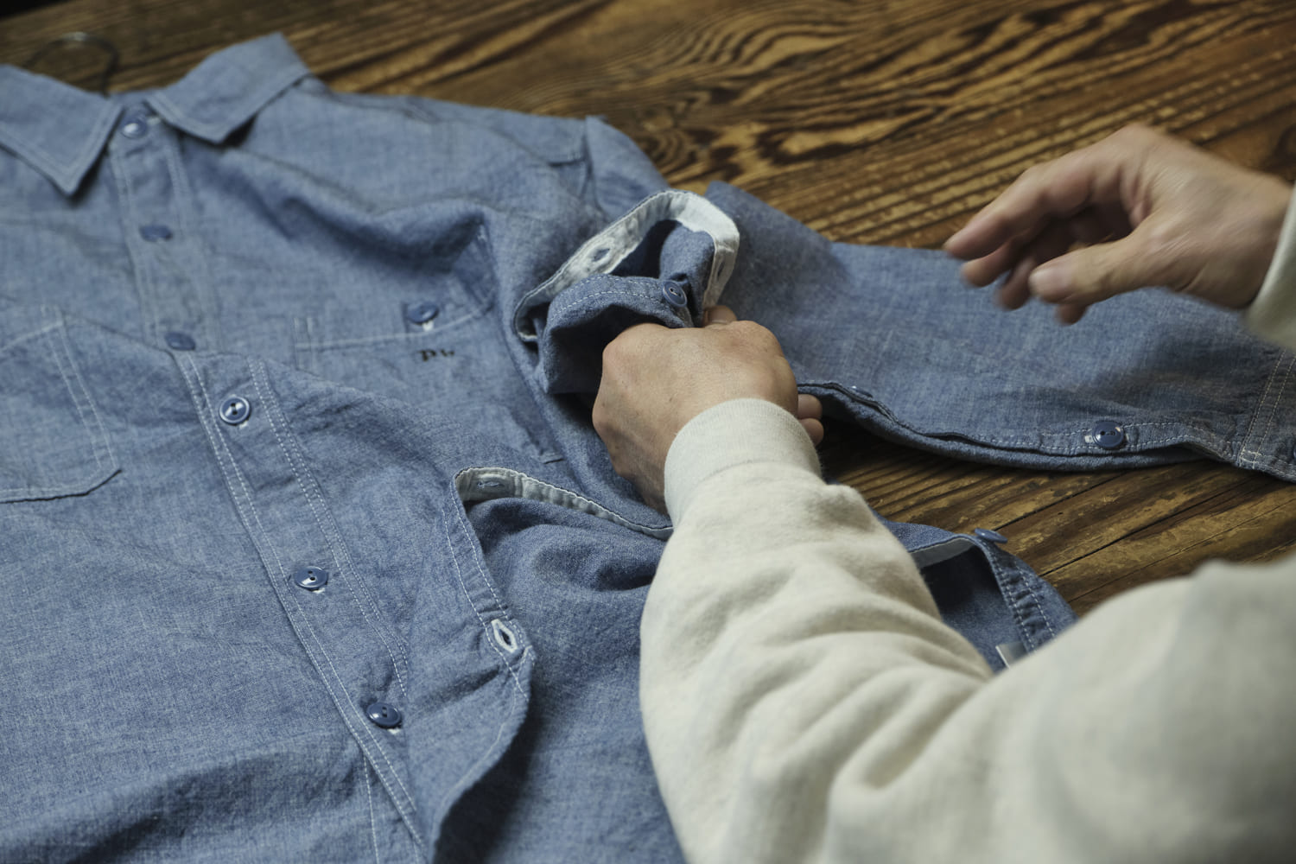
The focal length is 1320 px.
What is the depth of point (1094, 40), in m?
1.069
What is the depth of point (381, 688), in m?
0.716
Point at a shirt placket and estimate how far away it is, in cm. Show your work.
Location: (161, 235)
Edges: (132, 105), (187, 349)
Span in the image = sqrt((187 - 132)^2 + (349 - 105)^2) = 250 px
Physical span: about 17.5 cm
Distance = focal length * physical span / span in the image = 1320 * 17.5 / 250 = 92.4 cm
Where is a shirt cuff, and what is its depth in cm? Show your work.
Location: (733, 446)
Edges: (666, 470), (800, 422)
Span in the image = sqrt((800 - 666)^2 + (470 - 422)^2) = 142 px
Physical span: about 6.9 cm
Distance = focal length * physical span / span in the image = 1320 * 6.9 / 142 = 64.1 cm
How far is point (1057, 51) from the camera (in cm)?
106.5
